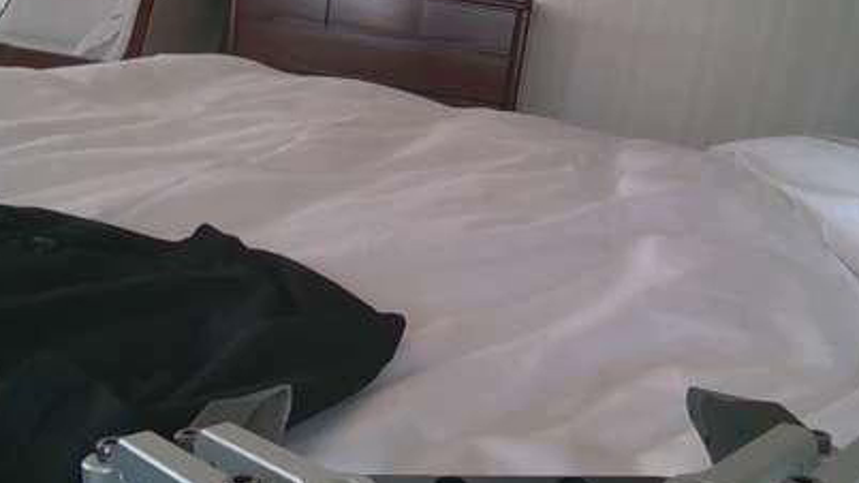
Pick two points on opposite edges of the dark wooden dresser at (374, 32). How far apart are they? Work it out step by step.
Physical size: about 112.5 cm
Edge pixels: (232, 12), (522, 53)
Apparent size = sqrt((522 - 232)^2 + (53 - 12)^2) = 293 px
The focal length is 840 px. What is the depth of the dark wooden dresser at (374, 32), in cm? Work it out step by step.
Depth = focal length * physical size / apparent size = 840 * 112.5 / 293 = 322.5 cm
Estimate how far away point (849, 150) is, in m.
1.18
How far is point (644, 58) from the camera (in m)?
3.54
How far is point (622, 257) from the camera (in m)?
0.72
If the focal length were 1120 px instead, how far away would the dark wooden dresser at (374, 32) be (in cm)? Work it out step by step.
Depth = focal length * physical size / apparent size = 1120 * 112.5 / 293 = 430.0 cm
